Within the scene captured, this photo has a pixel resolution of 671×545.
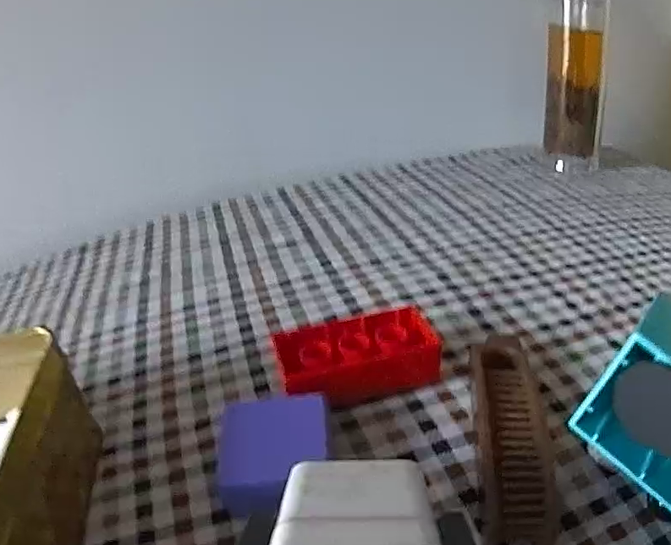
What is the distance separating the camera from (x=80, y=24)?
330 mm

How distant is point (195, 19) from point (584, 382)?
0.36 m

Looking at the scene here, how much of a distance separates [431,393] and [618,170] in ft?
1.32

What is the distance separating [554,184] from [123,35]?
1.218ft

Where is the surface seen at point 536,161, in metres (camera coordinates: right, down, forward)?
(0.195, -0.118, 0.479)

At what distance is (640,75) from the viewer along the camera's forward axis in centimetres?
52.2

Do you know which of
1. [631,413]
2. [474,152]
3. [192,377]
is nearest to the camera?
[631,413]

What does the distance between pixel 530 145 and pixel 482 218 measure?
8.56 inches

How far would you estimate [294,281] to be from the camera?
29.5 cm

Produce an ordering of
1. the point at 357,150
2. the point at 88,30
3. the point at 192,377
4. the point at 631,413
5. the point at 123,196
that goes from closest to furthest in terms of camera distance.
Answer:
the point at 631,413, the point at 192,377, the point at 88,30, the point at 123,196, the point at 357,150

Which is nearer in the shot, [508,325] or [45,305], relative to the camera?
[508,325]

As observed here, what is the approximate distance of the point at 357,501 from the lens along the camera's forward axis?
10.8 centimetres

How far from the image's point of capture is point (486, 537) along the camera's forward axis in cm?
13.5

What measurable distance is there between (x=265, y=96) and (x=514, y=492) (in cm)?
36.0

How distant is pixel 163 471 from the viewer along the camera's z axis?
17.7 cm

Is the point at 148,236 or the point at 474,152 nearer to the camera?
the point at 148,236

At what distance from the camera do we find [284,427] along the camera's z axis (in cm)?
16.6

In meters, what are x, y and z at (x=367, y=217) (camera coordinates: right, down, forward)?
(0.022, -0.039, 0.368)

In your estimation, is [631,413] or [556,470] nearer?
[631,413]

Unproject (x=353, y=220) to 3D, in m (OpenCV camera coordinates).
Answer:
(0.012, -0.037, 0.364)

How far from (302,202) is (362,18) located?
0.563 ft

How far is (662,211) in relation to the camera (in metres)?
0.38

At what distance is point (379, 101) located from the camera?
0.45m
